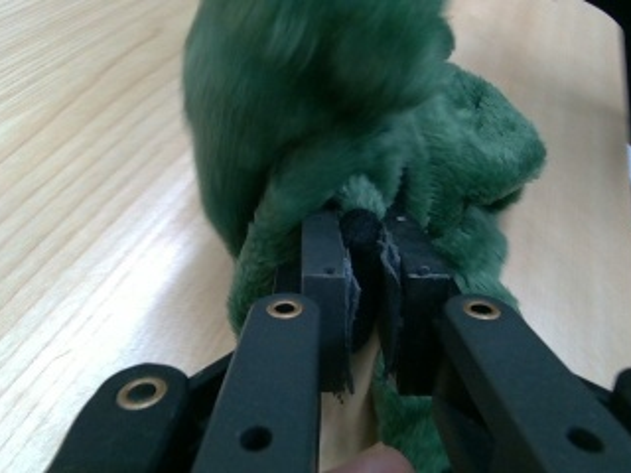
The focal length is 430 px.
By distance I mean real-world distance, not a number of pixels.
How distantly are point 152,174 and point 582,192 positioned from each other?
8.52 inches

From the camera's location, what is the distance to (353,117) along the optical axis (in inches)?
3.75

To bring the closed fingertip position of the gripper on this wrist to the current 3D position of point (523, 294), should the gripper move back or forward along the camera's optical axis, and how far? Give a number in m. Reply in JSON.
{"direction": "forward", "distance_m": 0.063}

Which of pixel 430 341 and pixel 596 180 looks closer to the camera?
pixel 430 341

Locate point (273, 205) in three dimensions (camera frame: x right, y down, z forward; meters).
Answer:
(-0.010, -0.007, 0.100)

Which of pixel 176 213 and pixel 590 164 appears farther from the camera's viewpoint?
pixel 590 164

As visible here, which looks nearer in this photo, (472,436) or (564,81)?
(472,436)

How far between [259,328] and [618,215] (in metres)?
0.23

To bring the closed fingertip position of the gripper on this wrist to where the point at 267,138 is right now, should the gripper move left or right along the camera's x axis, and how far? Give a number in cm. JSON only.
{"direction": "left", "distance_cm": 2.0}

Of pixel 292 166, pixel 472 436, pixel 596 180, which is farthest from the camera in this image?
pixel 596 180

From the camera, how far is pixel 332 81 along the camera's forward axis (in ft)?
0.29

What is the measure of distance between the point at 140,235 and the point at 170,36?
0.380 ft

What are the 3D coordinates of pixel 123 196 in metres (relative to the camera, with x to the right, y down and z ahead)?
(-0.067, -0.014, 0.149)

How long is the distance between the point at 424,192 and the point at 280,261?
49 mm

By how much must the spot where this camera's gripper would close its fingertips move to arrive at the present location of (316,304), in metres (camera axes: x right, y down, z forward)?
(-0.009, 0.004, -0.041)

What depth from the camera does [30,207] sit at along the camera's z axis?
0.450ft

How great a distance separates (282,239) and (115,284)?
0.208 ft

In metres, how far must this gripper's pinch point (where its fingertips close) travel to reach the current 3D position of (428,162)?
0.04

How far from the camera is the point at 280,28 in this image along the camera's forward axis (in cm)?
8.0

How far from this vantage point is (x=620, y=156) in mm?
262

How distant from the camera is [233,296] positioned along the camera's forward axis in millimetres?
117

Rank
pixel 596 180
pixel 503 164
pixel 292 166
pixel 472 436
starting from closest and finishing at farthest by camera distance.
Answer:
pixel 472 436
pixel 292 166
pixel 503 164
pixel 596 180

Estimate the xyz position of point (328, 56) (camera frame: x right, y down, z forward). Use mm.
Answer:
(3, -36, 84)

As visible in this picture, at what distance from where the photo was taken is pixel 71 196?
0.14m

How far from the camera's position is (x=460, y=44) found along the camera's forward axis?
11.34 inches

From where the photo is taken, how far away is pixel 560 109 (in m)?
0.28

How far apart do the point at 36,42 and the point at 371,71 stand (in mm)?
167
